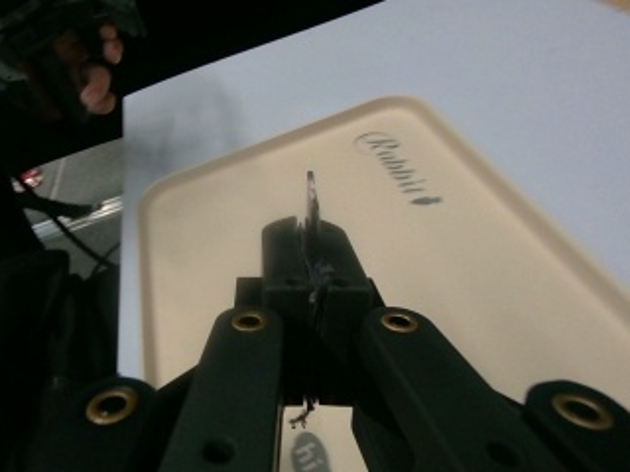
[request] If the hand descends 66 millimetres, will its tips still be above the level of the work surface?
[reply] yes
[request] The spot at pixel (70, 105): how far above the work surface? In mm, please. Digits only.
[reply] 93
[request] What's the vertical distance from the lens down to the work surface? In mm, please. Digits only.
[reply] 236
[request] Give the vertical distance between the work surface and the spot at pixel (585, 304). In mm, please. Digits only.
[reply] 0
